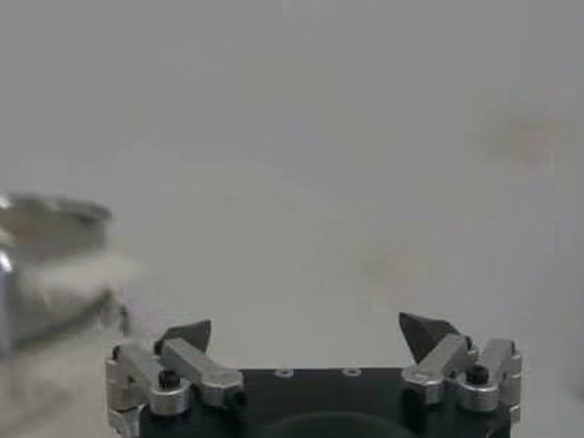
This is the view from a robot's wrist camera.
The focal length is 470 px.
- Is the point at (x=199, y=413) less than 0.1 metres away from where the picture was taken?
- no
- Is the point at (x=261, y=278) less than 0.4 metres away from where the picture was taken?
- no
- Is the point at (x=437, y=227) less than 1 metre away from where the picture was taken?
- yes
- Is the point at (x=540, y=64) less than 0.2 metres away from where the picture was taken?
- no
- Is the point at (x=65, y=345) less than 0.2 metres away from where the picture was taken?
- no
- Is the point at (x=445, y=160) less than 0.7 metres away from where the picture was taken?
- yes
